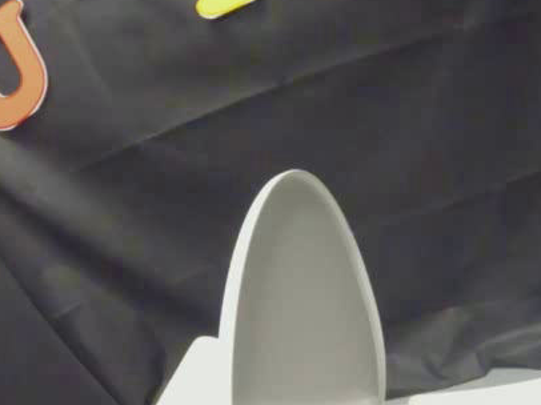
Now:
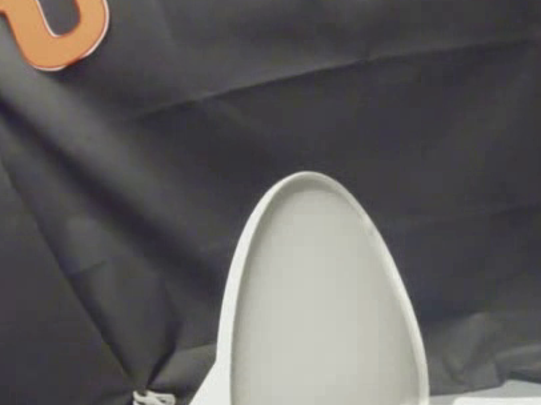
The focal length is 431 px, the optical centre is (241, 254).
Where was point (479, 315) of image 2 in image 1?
[450, 309]
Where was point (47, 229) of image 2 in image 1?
[25, 279]
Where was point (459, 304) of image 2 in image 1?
[426, 302]
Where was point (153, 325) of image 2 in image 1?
[138, 359]
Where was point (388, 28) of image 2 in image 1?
[301, 48]
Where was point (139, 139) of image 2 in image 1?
[93, 185]
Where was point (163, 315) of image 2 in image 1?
[145, 348]
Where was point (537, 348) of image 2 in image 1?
[517, 333]
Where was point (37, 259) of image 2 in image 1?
[20, 307]
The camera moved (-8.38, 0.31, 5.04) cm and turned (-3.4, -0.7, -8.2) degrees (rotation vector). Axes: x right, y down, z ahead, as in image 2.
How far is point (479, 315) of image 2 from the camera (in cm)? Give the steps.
Match in image 1: (450, 309)
Lens distortion: too large to triangulate
Depth by eye ~ 102.2 cm
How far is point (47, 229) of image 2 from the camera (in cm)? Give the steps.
Match in image 1: (25, 279)
Lens distortion: too large to triangulate
Depth by eye ~ 111.8 cm
